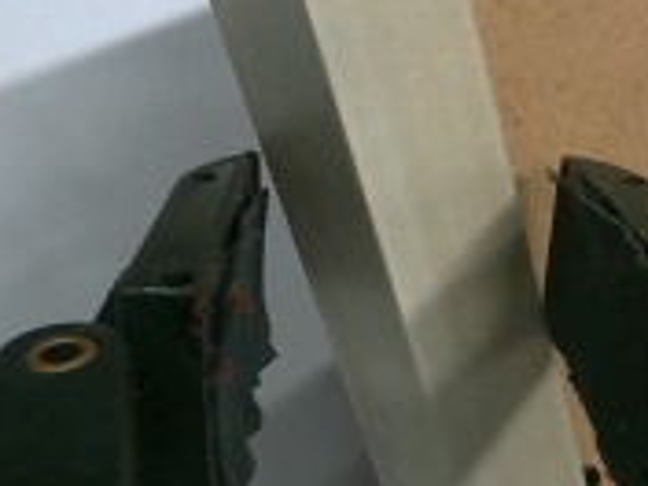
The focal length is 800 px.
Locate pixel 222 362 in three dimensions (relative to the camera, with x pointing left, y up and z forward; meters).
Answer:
(0.010, -0.011, 0.078)

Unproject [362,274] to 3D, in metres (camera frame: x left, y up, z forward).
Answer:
(-0.004, -0.003, 0.090)

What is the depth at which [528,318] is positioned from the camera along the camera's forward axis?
0.326 ft

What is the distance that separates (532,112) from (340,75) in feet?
0.121

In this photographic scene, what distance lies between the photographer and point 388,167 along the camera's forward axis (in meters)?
0.084

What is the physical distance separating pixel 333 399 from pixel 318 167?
0.114 meters

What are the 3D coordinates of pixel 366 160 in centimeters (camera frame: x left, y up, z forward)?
(-0.4, 0.9, 8.2)

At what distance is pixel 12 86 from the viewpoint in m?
0.207

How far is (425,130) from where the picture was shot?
0.086 m

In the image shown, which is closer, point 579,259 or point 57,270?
point 579,259

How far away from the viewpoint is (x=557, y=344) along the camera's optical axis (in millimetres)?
97

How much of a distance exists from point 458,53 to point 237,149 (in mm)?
136

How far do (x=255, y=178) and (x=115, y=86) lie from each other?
5.11 inches

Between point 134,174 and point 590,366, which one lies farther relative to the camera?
point 134,174

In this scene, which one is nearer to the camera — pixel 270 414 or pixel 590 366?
pixel 590 366

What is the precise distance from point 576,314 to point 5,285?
13.7 cm

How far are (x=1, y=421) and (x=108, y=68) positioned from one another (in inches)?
6.70

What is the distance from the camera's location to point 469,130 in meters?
0.089

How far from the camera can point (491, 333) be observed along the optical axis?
0.096 m

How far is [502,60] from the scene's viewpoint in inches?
3.87

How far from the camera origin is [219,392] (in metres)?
0.077
